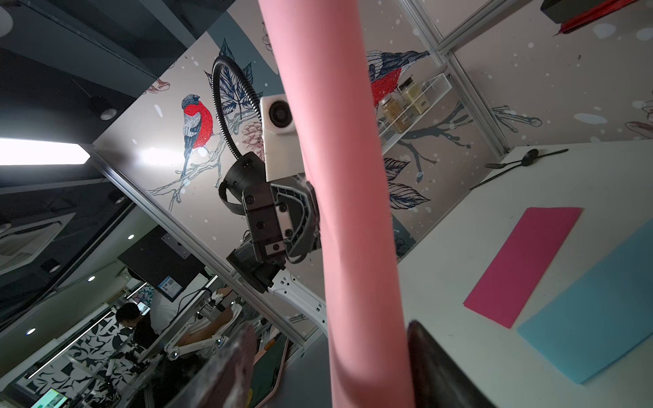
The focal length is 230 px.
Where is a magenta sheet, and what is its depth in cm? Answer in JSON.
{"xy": [500, 295], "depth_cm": 48.9}
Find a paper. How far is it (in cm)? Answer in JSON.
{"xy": [595, 322], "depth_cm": 35.8}
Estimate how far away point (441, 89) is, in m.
0.72
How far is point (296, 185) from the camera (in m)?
0.18
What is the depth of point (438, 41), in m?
0.76
